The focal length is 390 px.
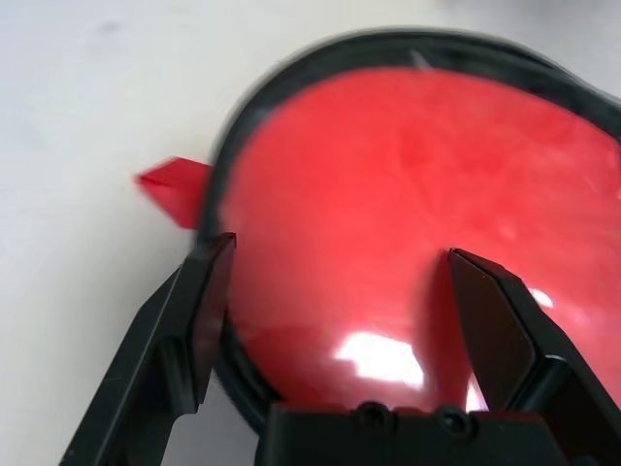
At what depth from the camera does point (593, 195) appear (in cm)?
13.7

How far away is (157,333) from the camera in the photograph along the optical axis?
0.254ft

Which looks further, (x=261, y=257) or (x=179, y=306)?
(x=261, y=257)

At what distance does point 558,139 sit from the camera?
0.143 m

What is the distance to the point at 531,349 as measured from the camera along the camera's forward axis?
0.079 meters

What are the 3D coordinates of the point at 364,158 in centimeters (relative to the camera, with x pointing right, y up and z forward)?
(1.9, 2.7, 13.4)

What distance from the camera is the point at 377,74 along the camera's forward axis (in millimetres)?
145

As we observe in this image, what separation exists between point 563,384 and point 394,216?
0.223 feet

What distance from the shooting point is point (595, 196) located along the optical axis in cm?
13.7

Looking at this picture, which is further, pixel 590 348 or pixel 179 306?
pixel 590 348

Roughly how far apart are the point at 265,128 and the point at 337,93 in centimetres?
3.0

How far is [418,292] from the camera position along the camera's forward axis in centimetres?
12.2

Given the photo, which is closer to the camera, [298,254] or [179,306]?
[179,306]

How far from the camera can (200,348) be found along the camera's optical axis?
0.282 feet

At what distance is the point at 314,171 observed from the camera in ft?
0.434

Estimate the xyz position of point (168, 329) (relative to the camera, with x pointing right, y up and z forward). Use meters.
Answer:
(-0.029, -0.019, 0.078)

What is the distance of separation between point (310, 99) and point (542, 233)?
0.093 metres

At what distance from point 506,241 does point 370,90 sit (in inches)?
2.83

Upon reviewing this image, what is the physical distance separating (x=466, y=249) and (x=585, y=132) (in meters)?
0.073

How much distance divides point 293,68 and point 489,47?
78 millimetres

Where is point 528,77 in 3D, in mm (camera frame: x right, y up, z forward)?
(85, 62, 148)
